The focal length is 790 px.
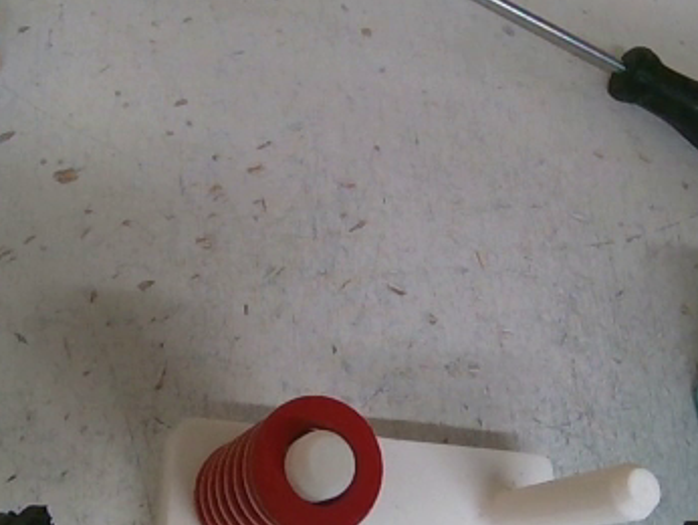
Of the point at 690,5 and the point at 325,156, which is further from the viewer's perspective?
the point at 690,5

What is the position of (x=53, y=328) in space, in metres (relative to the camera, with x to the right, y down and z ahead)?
(-0.081, 0.018, 0.216)

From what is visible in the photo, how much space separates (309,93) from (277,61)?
0.016 meters

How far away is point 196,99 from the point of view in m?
0.262

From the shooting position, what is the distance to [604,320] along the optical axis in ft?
0.976

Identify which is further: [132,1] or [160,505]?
[132,1]

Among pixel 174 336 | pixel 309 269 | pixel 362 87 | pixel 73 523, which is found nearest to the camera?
pixel 73 523

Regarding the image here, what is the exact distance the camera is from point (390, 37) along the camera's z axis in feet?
1.008

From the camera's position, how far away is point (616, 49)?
36.1 cm

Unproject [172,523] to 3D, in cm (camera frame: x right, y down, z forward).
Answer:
(-4.4, 6.5, 19.5)

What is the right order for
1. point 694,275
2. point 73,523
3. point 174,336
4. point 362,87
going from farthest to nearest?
point 694,275
point 362,87
point 174,336
point 73,523

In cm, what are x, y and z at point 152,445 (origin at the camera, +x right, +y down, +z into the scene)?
(-5.4, 5.0, 21.4)

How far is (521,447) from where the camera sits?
26.1 centimetres

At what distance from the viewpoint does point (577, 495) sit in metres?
0.196

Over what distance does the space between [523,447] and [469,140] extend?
118mm

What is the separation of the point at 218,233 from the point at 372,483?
0.358 feet

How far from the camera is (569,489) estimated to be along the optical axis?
199mm

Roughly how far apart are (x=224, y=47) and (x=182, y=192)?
0.060 metres

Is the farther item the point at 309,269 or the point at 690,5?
the point at 690,5

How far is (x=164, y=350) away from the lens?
22.6cm

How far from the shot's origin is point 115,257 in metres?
0.231

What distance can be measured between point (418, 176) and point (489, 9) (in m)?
0.098

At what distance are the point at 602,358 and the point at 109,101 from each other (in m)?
0.194
